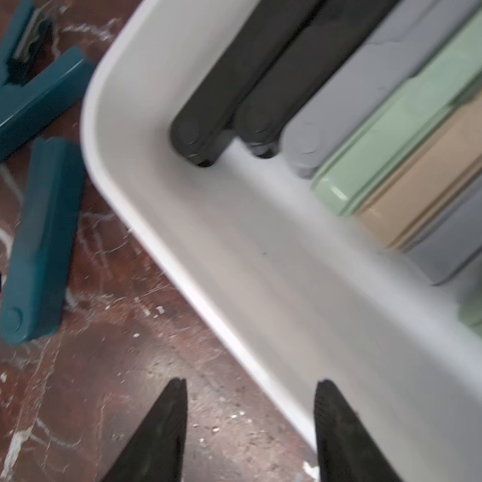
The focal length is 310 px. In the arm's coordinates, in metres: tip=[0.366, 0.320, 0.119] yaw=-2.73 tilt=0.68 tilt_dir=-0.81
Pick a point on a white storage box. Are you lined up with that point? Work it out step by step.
White storage box: at (317, 307)
Going straight down, the gripper lands at: (271, 361)
Gap right in the image ≈ 0.016 m
Gap up in the image ≈ 0.014 m
Image right, in the arm's axes = (cos(yaw), sin(yaw)) = (cos(-2.73), sin(-2.73)) = (-0.916, -0.400)
Image up, in the arm's axes = (-sin(yaw), cos(yaw)) = (0.400, -0.916)
Move = gap right · image right + gap up · image up = 0.016 · (-0.916, -0.400) + 0.014 · (0.400, -0.916) = (-0.009, -0.019) m
New position = tip + move = (0.366, 0.320) + (-0.009, -0.019) = (0.357, 0.301) m
Length of the move = √((-0.009)² + (-0.019)²) = 0.021 m
Lined up (within 0.02 m)? 0.021 ≥ 0.02, so no
